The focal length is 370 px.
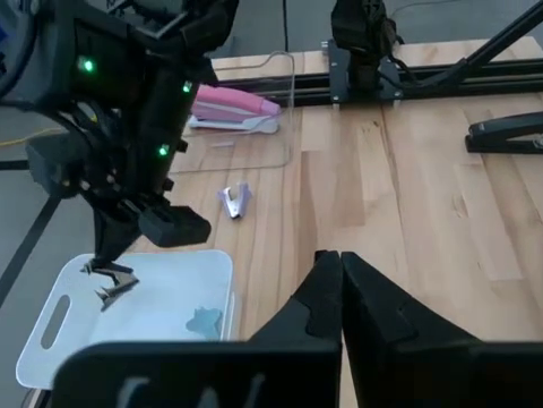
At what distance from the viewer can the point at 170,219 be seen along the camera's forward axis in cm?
30.4

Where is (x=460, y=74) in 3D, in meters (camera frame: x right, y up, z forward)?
(0.322, 0.220, 0.592)

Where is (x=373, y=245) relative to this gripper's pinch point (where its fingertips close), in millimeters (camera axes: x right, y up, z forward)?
(114, -34, 362)

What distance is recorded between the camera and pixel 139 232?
0.358m

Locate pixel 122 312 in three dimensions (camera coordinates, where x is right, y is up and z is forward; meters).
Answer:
(-0.182, -0.133, 0.468)

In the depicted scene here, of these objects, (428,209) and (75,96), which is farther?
(428,209)

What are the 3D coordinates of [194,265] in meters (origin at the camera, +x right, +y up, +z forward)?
(-0.087, -0.070, 0.428)

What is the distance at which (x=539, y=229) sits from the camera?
0.441 m

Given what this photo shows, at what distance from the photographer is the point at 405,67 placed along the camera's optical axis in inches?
25.30

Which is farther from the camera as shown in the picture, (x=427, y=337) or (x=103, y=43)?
(x=103, y=43)

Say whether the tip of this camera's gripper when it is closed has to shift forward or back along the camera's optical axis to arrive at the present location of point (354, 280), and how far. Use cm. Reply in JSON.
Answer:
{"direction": "back", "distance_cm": 2.5}

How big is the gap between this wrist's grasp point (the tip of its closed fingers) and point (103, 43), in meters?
0.241

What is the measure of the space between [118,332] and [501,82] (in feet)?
2.336

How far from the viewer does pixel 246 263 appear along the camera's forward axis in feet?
1.596

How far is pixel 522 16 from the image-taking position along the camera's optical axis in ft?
1.699

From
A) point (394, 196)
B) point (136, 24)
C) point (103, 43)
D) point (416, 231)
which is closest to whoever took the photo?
point (103, 43)

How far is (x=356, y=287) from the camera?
80 millimetres

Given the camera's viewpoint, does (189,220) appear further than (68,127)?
Yes

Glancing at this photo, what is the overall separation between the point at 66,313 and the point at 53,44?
0.300 metres

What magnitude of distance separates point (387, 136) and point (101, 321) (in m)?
0.488

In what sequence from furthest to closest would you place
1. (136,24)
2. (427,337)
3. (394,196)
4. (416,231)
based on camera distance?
1. (394,196)
2. (416,231)
3. (136,24)
4. (427,337)

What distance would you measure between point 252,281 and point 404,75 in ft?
1.502

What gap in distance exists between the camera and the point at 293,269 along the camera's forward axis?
469 mm

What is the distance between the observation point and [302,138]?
24.36 inches

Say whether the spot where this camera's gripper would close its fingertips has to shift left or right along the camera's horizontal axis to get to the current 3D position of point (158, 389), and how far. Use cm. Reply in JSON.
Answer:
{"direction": "left", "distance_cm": 3.2}

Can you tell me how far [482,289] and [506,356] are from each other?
1.466 feet

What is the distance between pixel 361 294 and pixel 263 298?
0.388 meters
